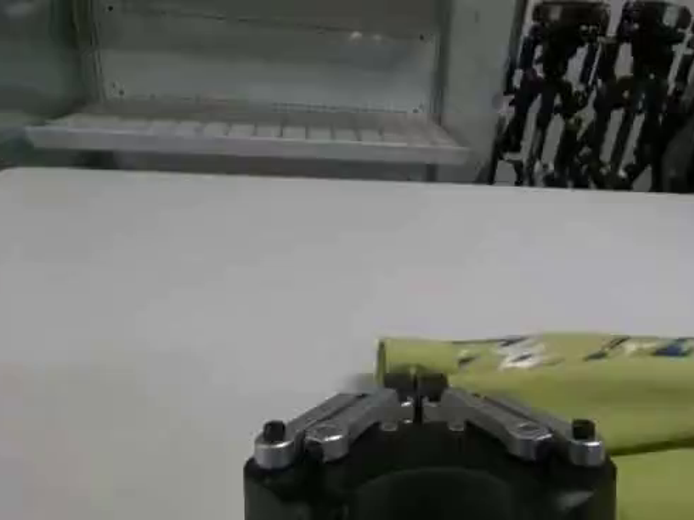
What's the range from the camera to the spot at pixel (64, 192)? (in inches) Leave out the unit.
19.3
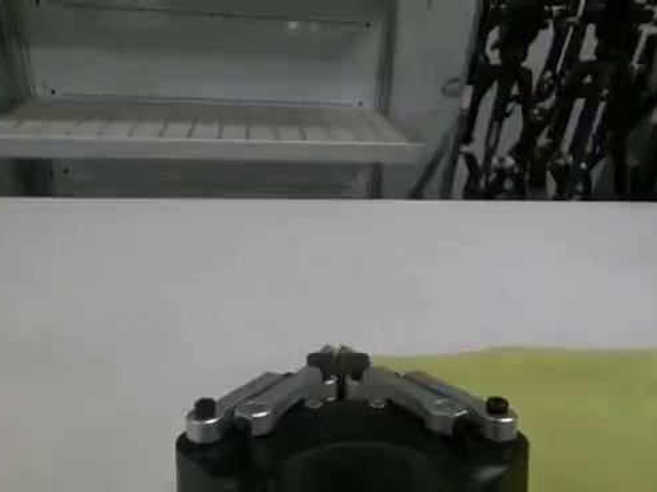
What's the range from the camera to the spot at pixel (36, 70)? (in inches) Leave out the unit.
40.5
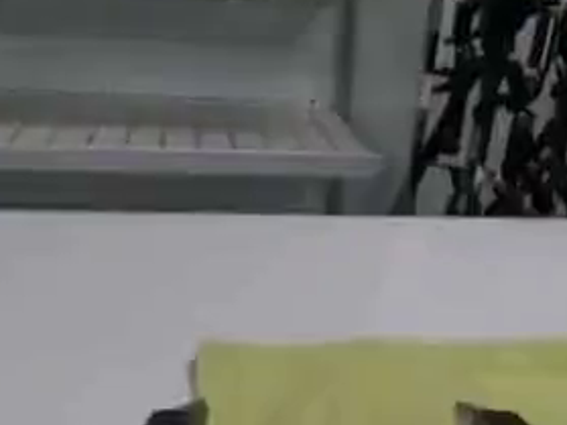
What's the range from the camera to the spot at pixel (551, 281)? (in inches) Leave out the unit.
21.4
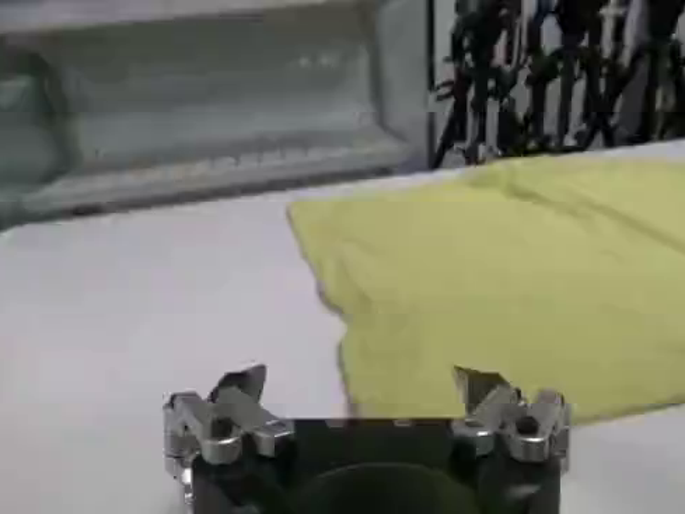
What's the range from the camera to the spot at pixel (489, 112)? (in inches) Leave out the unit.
47.0
